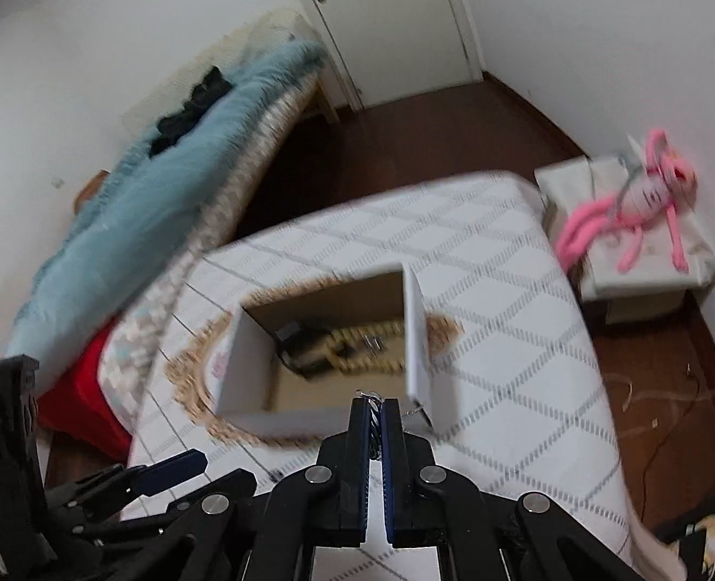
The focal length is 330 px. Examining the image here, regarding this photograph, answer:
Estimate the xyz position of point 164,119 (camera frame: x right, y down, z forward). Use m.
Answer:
(-1.001, -0.907, 1.352)

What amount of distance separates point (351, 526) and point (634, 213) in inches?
31.73

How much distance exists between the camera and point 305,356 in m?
0.343

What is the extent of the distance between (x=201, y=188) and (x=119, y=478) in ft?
2.171

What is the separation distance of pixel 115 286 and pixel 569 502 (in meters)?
0.709

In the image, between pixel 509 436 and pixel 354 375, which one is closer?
pixel 509 436

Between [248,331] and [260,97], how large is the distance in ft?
3.760

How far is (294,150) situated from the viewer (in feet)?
6.513

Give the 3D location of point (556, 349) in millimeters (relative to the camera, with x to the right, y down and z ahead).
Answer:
(171, 48, 248)

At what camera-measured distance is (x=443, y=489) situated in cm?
6.3

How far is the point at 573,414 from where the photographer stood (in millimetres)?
209

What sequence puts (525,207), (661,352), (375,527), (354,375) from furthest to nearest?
1. (661,352)
2. (525,207)
3. (354,375)
4. (375,527)

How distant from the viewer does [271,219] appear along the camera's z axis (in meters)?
1.483

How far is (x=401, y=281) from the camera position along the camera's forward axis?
290mm

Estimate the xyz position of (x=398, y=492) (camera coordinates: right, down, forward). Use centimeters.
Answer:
(0.9, 4.6, 6.6)

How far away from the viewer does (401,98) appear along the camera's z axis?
6.591ft

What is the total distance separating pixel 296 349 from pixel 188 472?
0.181 meters

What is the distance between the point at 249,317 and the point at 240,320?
0.015 metres

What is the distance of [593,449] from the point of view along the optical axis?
0.184 m

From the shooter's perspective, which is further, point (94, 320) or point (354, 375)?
point (94, 320)

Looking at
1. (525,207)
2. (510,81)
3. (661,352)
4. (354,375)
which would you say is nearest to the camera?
(354,375)

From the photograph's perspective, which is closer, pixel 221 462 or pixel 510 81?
pixel 221 462

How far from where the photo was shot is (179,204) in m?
0.619
